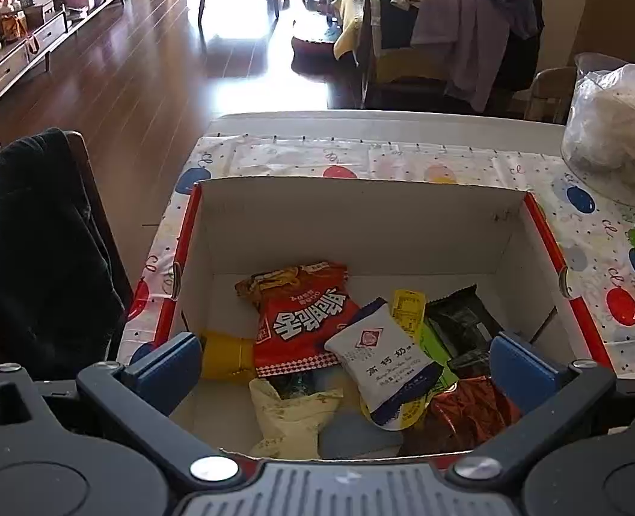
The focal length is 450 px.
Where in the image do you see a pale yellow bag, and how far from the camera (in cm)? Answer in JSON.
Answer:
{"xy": [292, 415], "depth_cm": 28.7}

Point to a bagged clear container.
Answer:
(629, 129)

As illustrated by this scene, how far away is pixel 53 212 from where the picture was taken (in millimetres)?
549

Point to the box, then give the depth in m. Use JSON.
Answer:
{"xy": [361, 219], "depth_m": 0.378}

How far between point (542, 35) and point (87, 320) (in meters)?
2.301

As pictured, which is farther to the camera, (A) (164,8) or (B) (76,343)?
(A) (164,8)

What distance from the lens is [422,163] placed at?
0.559 meters

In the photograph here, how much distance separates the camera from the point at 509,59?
1.828m

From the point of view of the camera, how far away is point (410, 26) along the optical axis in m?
1.749

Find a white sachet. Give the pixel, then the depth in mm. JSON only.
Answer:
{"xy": [388, 361], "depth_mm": 313}

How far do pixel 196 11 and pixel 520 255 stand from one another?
143.25 inches

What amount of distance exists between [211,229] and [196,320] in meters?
0.083

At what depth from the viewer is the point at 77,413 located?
0.082 m

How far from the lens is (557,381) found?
0.304ft

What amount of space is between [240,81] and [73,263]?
2.037m

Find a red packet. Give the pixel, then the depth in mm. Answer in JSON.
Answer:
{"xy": [301, 316], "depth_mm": 348}

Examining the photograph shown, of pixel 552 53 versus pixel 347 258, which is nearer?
pixel 347 258

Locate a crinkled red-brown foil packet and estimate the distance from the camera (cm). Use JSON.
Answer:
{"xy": [466, 415], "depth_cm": 26.3}

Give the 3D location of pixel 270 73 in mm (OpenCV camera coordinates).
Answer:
(-283, -1055, 2443)

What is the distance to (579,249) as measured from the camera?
46.2 cm

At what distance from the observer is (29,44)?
207.9cm

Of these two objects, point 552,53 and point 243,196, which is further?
point 552,53

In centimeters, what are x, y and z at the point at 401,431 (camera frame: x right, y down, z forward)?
(5.8, 12.5, 30.3)
